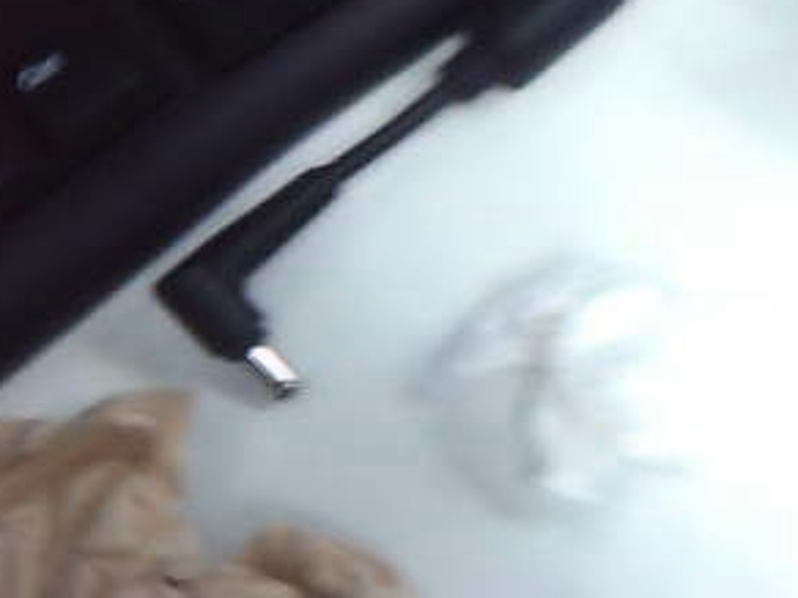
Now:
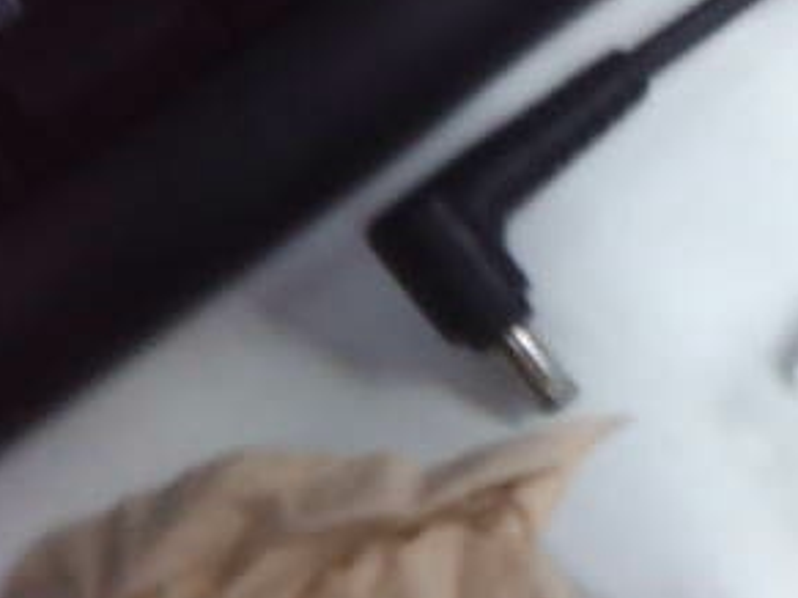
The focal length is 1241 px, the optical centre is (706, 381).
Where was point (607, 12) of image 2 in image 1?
[318, 139]
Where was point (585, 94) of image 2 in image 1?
[292, 198]
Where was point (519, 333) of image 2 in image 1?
[257, 351]
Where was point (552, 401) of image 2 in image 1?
[285, 393]
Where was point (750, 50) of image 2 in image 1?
[418, 159]
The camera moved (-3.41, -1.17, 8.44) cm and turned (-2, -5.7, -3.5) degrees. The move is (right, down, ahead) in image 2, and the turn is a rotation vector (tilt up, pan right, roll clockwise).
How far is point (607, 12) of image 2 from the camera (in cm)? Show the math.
Same point in image 1: (318, 139)
Lens distortion: small
With the camera's turn undone = (318, 139) rotated by (2, 5.7, 3.5) degrees = (464, 81)
Disparity in x = 464 - 607 = -143 px
Pixels from centre = 464 - 706 = -242 px
Depth = (focal length × move right - pixels from centre × move ahead) / disparity = (1241 × (-3.41) - (-242) × 8.44) / (-143) = (-4231.81 - (-2042.48)) / (-143) = -2189.33 / (-143) = 15.3 cm
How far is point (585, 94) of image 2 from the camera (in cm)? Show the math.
Same point in image 1: (292, 198)
Lens distortion: small
With the camera's turn undone = (292, 198) rotated by (2, 5.7, 3.5) degrees = (436, 138)
Disparity in x = 436 - 585 = -149 px
Pixels from centre = 436 - 706 = -270 px
Depth = (focal length × move right - pixels from centre × move ahead) / disparity = (1241 × (-3.41) - (-270) × 8.44) / (-149) = (-4231.81 - (-2278.8)) / (-149) = -1953.01 / (-149) = 13.1 cm
